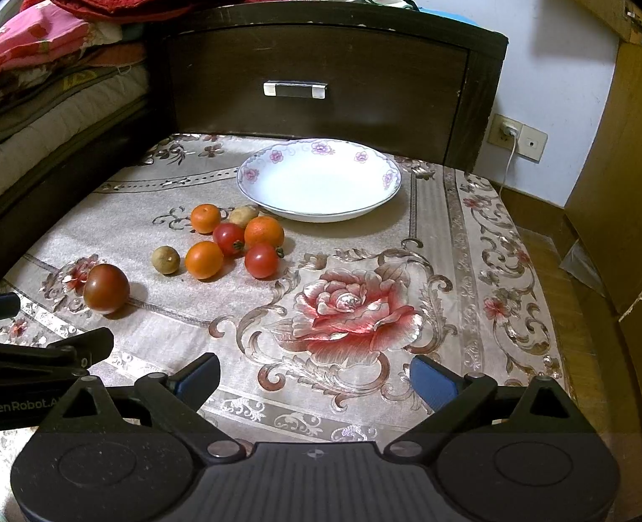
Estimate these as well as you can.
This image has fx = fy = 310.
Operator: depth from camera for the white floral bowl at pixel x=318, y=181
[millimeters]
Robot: Along the camera's viewing axis, the white floral bowl at pixel x=318, y=181 is 366 millimeters out.
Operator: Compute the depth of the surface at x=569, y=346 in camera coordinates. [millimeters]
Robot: The surface at x=569, y=346 appears at a camera distance of 510 millimeters.
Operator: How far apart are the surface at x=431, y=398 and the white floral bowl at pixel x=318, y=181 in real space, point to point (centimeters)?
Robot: The white floral bowl at pixel x=318, y=181 lies at a distance from the surface at x=431, y=398 of about 30.4 centimeters.
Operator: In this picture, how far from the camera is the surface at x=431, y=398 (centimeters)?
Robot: The surface at x=431, y=398 lies at roughly 10.3 centimeters from the camera.
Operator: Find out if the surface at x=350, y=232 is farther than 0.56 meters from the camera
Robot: No.
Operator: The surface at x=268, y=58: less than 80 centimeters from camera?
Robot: Yes.
